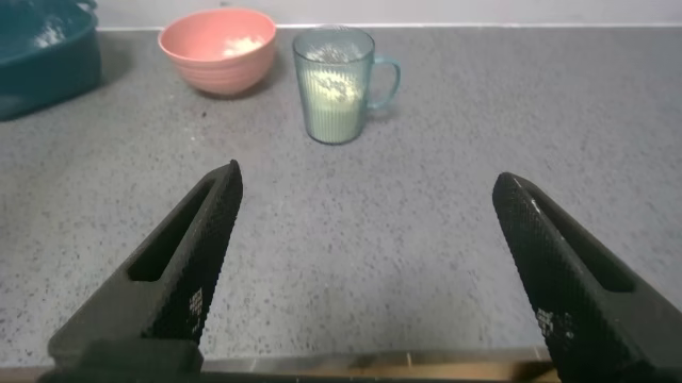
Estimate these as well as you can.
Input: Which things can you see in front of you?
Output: A pink bowl, a see-through mug with a handle, a teal container, a speckled grey surface and my two gripper fingers.
Input: Which has more distance from the camera: the pink bowl near (218, 48) or the cup near (335, 82)?
Output: pink bowl
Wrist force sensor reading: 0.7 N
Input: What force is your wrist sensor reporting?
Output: 0.7 N
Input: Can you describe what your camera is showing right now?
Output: My two dark gripper fingers are over a speckled grey surface, with a pink bowl, a clear bluish mug and part of a teal container near the back.
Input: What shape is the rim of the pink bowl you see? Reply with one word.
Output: Round
Input: If you stretched a string from the point at (29, 261) straight to the cup near (335, 82), how long would it be? In cm, please.
Output: 33
Input: what's the gap in depth from the point at (29, 261) to the point at (264, 22)
In cm, please.
Output: 17
Input: Check whether the distance from the camera to the point at (572, 56) exceeds 20 centimeters.
Output: yes
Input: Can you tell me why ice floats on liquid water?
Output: Ice floats because it is less dense than liquid water.
